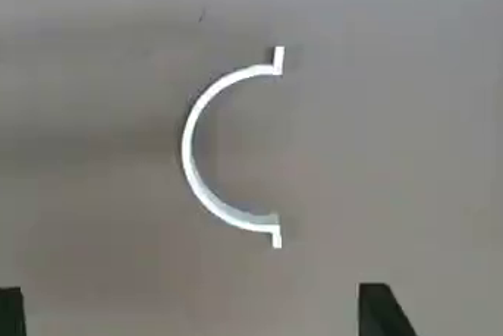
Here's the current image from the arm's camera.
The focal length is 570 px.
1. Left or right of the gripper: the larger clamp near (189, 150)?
left
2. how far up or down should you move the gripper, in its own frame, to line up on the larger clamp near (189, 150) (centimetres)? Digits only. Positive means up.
-4.8
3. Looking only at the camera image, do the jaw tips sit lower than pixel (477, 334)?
no
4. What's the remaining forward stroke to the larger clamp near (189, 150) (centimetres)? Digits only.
38.0
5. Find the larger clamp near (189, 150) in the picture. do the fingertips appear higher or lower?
lower
